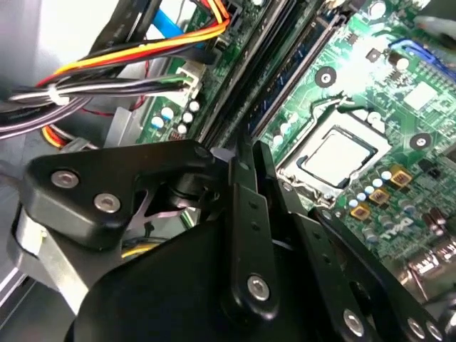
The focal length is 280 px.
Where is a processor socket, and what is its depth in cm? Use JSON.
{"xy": [343, 146], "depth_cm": 17.7}
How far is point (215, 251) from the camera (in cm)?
7.8
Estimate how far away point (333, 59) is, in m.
0.154
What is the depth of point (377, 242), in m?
0.227
